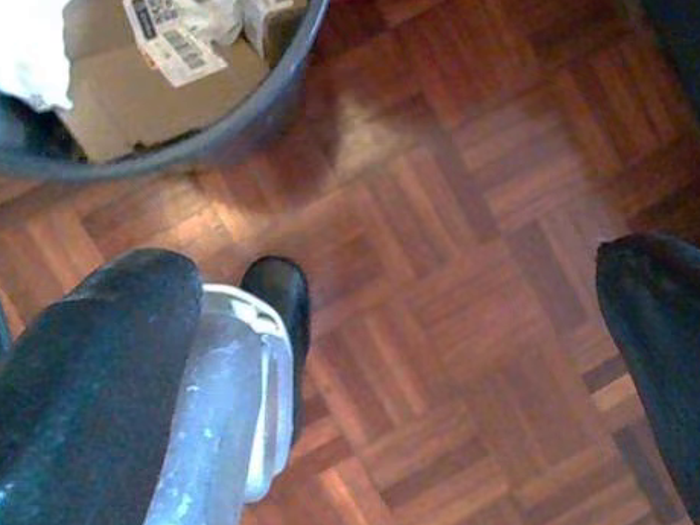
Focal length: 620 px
From the viewpoint of this photo, point x=297, y=292 is 61.5 cm away.
From the look of it, point x=579, y=428 is 65.0 cm from the camera.
The camera's distance to point x=592, y=522 comes out to 65.9 cm.
The camera sees point x=244, y=209 at a depth of 64.2 cm.
